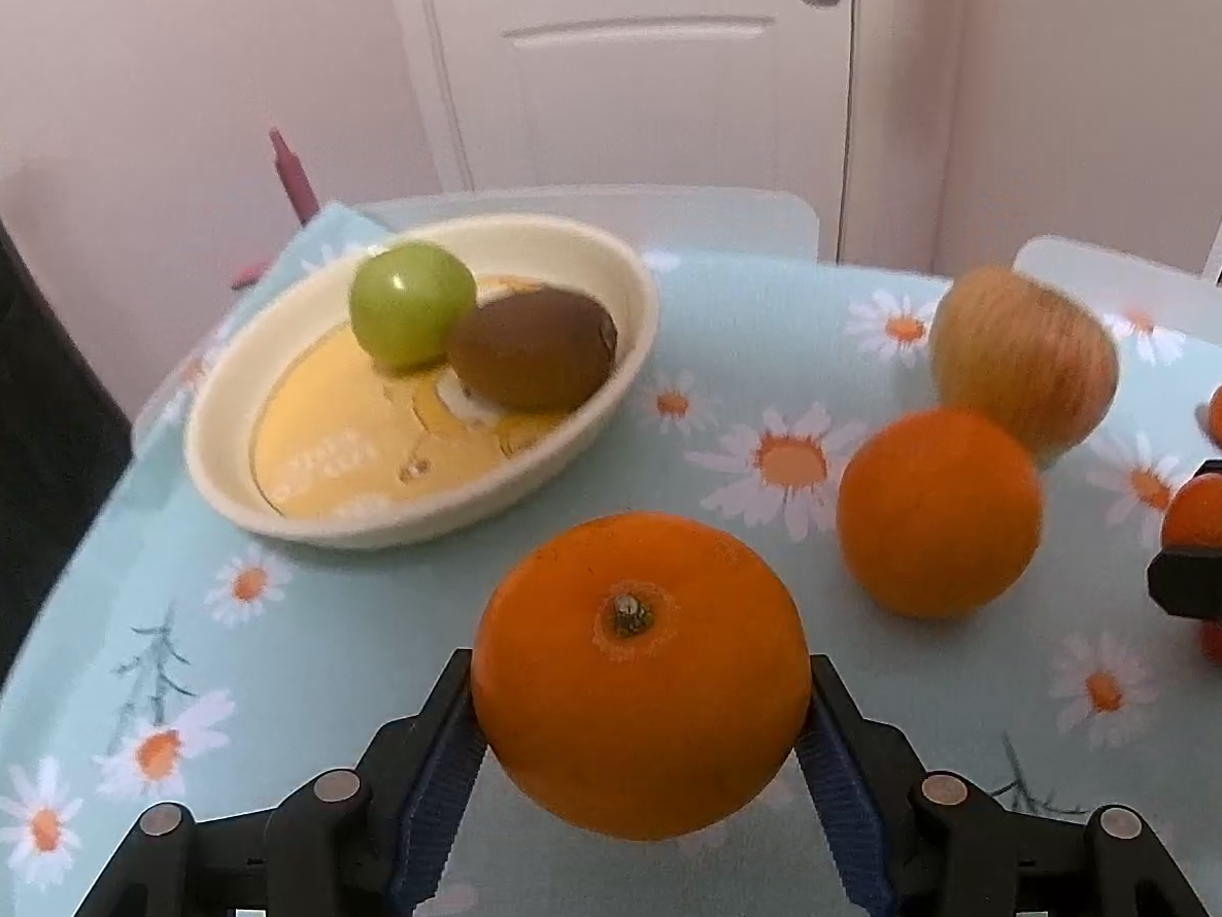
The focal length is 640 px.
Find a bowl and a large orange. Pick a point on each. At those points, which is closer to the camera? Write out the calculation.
Bowl: at (553, 250), depth ≈ 28.0 cm
Large orange: at (639, 665), depth ≈ 8.5 cm
Comparison: 8.5 < 28.0
Answer: large orange
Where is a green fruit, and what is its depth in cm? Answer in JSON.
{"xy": [410, 293], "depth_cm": 22.7}
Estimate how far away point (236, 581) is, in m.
0.200
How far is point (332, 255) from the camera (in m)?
0.294
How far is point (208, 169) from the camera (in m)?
0.600
